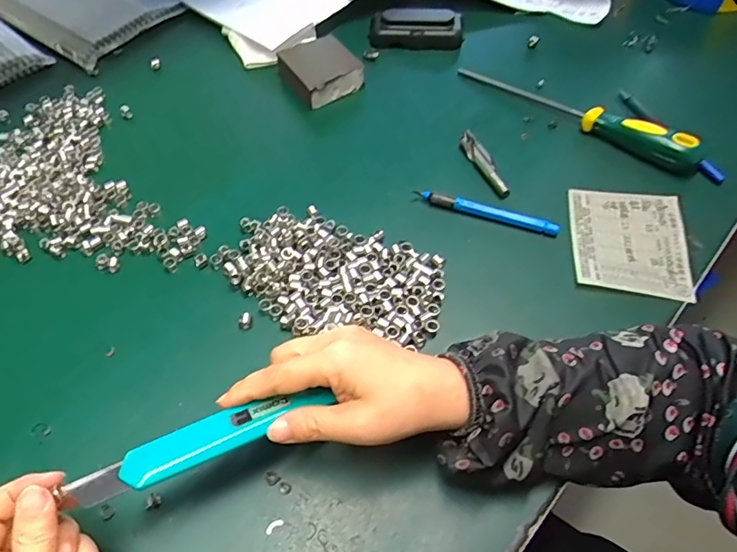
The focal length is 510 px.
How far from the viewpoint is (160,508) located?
0.30 metres

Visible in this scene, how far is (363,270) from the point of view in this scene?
0.41 metres

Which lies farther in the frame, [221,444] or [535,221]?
[535,221]

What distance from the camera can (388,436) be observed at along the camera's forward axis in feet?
0.88

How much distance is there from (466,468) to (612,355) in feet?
0.36

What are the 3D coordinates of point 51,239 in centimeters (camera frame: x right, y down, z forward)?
(-27.7, -3.2, 42.4)

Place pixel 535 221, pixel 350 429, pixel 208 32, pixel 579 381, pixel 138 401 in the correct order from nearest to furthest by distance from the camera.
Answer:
pixel 350 429 → pixel 579 381 → pixel 138 401 → pixel 535 221 → pixel 208 32

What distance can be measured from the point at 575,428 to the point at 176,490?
0.25 metres

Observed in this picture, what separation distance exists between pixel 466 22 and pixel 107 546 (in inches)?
26.63

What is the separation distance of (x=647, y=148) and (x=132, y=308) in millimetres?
489

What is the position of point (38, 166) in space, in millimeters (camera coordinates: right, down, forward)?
(-322, -107, 475)

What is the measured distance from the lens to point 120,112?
53.1 cm

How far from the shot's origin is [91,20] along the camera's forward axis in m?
0.64

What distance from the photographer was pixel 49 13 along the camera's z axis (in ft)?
2.11

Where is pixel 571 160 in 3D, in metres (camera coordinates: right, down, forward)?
(0.207, -0.117, 0.545)

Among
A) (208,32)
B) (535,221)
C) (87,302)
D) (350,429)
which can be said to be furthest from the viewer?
(208,32)

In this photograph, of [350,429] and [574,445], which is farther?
[574,445]

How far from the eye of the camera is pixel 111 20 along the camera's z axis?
634 mm

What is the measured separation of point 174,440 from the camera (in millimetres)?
269

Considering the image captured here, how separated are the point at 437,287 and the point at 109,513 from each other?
278 millimetres

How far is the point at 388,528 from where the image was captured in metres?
0.30

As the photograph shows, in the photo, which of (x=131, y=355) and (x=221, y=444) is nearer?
(x=221, y=444)

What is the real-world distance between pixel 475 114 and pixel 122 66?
417mm
